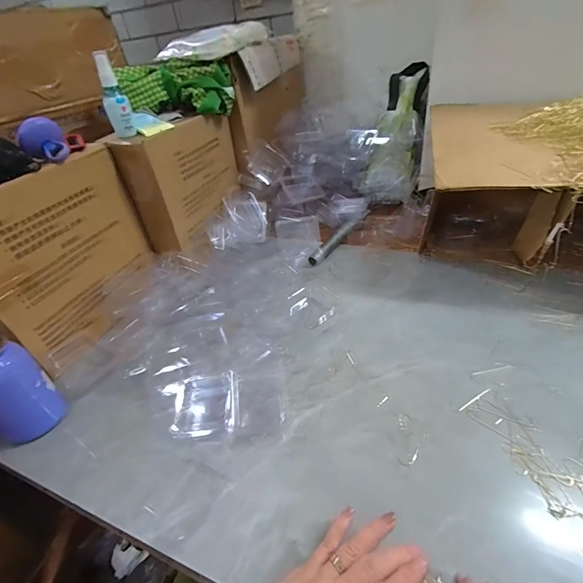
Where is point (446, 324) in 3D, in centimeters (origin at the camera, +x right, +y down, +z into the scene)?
(23.9, 5.1, 53.1)

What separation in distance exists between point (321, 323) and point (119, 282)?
0.378 metres

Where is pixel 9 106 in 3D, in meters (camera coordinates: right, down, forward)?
(-0.555, -0.365, 0.675)

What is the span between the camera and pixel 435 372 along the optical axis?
466 mm

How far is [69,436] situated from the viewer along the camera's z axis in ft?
1.490

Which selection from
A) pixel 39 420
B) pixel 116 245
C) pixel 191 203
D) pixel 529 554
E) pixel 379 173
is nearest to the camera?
pixel 529 554

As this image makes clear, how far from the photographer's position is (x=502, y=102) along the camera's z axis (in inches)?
29.08

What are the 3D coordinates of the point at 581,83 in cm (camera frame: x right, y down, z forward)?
(58.3, -41.8, 69.0)

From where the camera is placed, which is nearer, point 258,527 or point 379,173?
point 258,527

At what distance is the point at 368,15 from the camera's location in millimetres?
880

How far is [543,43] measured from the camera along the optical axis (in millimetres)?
668

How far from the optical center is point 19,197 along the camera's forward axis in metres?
0.459

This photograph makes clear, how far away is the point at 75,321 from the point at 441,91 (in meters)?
0.863

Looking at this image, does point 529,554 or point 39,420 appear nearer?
point 529,554

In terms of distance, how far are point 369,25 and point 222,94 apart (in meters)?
0.495

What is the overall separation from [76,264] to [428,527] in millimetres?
587

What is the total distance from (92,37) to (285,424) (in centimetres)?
88.5

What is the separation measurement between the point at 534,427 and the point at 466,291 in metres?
0.247

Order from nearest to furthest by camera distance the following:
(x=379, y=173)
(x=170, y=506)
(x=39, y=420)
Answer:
1. (x=170, y=506)
2. (x=39, y=420)
3. (x=379, y=173)

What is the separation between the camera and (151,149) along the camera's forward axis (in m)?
0.571

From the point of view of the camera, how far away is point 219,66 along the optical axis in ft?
2.229

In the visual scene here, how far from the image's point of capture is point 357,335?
0.538m

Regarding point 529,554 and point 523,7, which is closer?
point 529,554
